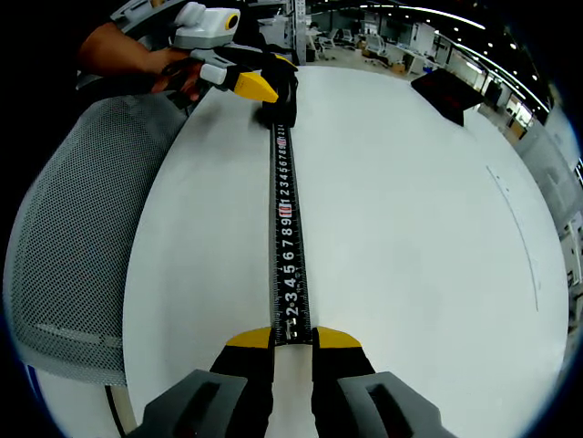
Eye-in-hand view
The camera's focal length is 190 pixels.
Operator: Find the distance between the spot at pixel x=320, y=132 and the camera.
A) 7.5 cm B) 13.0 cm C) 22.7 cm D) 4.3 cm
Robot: C)
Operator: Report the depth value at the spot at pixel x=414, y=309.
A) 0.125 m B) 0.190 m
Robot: A)
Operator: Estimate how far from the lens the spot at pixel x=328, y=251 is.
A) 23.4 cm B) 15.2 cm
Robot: B)
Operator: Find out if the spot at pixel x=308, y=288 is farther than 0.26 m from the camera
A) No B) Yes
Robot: A)
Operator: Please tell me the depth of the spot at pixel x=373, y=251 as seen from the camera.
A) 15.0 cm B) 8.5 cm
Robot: A)
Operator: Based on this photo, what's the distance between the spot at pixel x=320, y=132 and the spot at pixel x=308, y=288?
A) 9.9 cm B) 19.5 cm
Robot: B)
